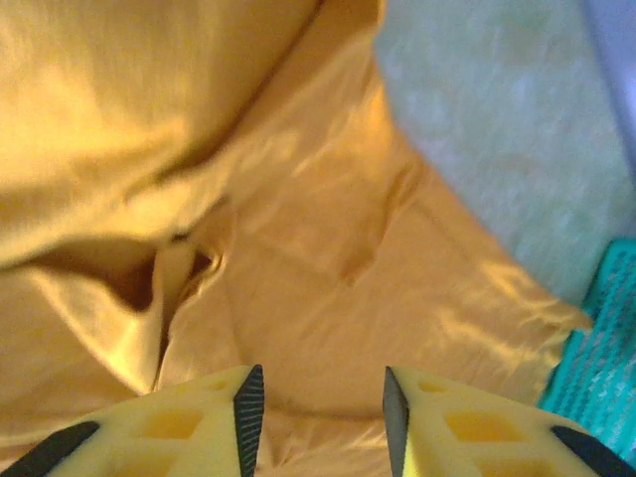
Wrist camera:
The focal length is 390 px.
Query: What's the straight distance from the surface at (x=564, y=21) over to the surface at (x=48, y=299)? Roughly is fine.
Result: 38 centimetres
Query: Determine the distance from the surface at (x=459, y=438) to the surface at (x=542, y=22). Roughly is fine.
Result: 32 centimetres
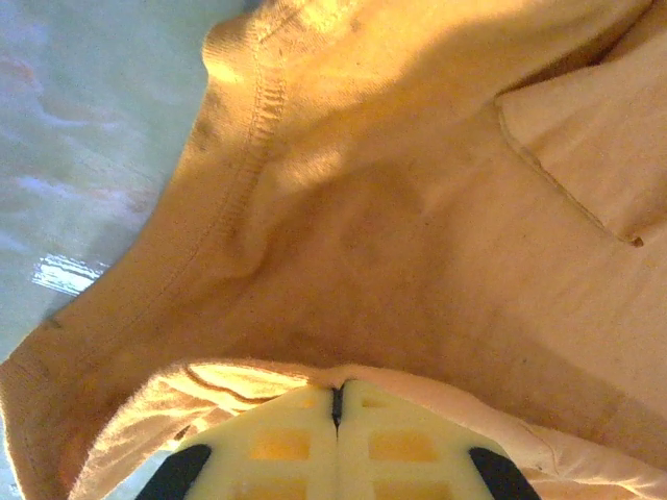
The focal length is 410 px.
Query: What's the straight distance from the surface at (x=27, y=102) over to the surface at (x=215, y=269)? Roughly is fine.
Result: 8 centimetres
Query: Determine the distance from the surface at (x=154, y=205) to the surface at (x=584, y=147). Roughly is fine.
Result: 18 centimetres
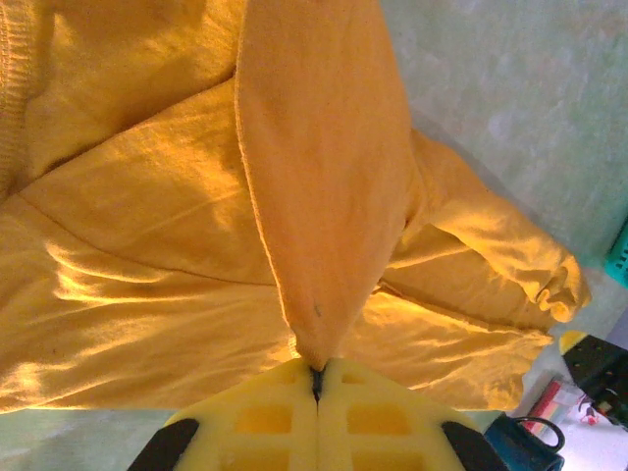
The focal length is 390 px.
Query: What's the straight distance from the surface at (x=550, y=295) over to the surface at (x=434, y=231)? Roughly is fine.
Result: 25 centimetres
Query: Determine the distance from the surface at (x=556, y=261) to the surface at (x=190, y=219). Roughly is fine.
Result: 40 centimetres
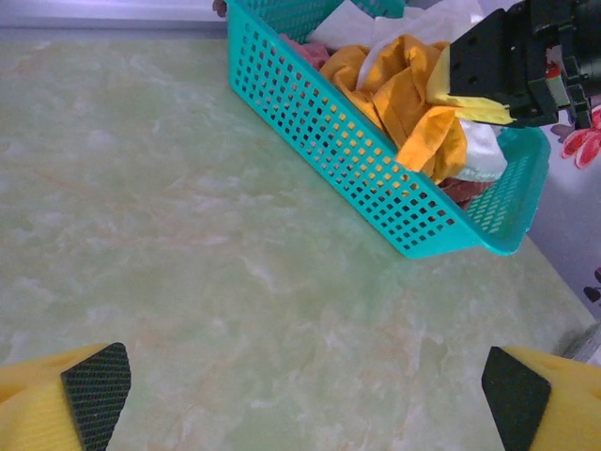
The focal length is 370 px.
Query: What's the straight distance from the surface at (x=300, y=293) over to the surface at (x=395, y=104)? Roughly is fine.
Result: 17 centimetres
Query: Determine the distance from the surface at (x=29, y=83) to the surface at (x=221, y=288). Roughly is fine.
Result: 23 centimetres
